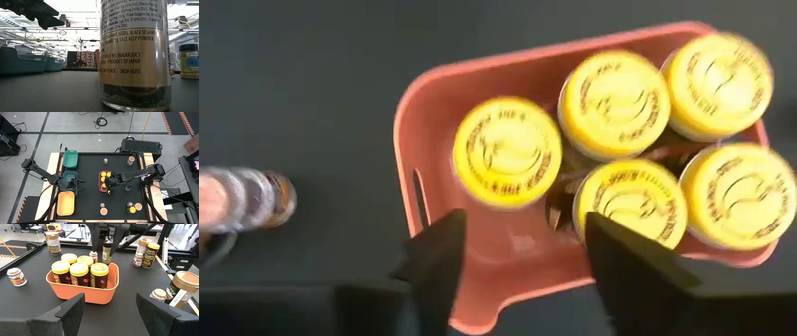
### How far do I need to slide sideways to line up with the coral plastic tray near <423, 111> (mm)? Number only. Use signs: + is right.
-55

### How far is the coral plastic tray near <423, 111> in front of your fingers, counting only the gripper's forward direction (mm)? Number only.
84

### In the tool frame, what's the up/down move from the current aim to the coral plastic tray near <423, 111> (mm)? Number only. Positive means up.
25

